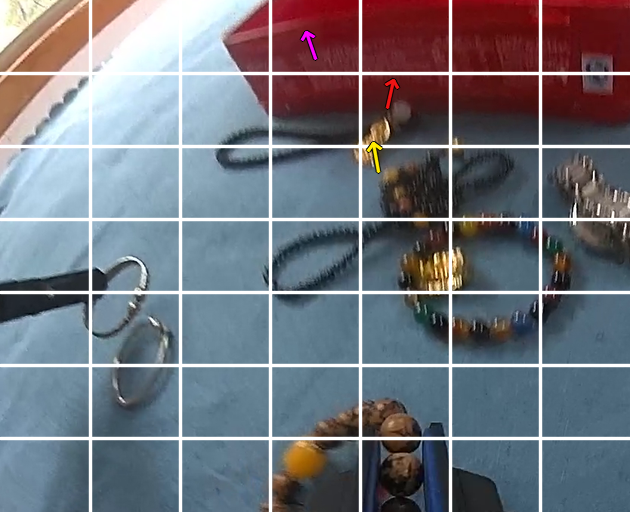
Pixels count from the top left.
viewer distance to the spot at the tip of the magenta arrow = 24.5cm.
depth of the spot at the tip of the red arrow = 24.7cm.
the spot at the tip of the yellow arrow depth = 24.6cm.
